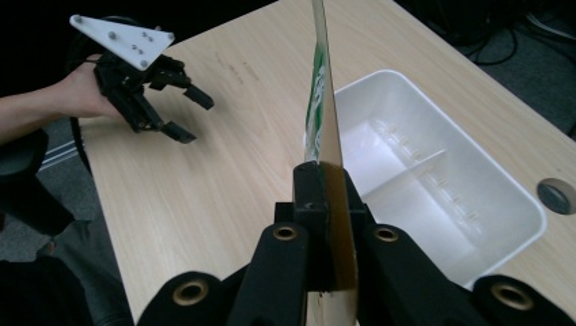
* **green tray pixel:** Not found.
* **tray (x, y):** (435, 204)
